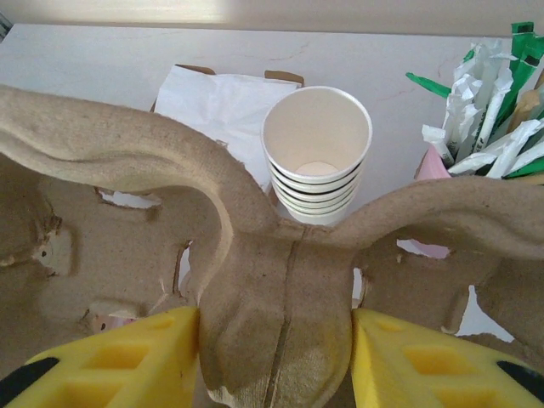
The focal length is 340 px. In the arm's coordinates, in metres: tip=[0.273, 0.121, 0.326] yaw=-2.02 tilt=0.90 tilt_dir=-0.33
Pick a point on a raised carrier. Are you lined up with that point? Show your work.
Raised carrier: at (280, 280)
Going straight down, the gripper lands at: (275, 323)
Error right in the picture ~ 0.004 m
Error up in the picture ~ 0.008 m
Picture right, in the arm's axes = (cos(yaw), sin(yaw)) = (cos(-2.02), sin(-2.02)) = (-0.434, -0.901)
Picture up, in the arm's axes = (-sin(yaw), cos(yaw)) = (0.901, -0.434)
Move = error right * picture right + error up * picture up = 0.004 * (-0.434, -0.901) + 0.008 * (0.901, -0.434) = (0.005, -0.007) m
New position = tip + move = (0.273, 0.121) + (0.005, -0.007) = (0.278, 0.114) m
Distance to move = sqrt(0.005**2 + (-0.007)**2) = 0.009 m
Lined up (within 0.02 m)? 0.009 < 0.02, so yes
